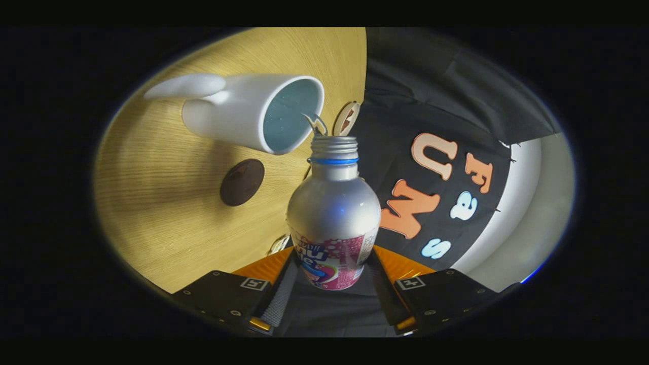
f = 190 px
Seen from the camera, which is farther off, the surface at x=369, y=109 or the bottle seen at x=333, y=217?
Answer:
The surface at x=369, y=109
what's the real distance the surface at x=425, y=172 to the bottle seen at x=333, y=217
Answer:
754 millimeters
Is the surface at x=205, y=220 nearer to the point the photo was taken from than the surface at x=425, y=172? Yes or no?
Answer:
Yes
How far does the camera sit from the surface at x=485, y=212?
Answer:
699 millimeters
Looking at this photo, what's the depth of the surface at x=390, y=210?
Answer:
759 millimeters
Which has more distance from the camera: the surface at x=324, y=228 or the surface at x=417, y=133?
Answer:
The surface at x=417, y=133
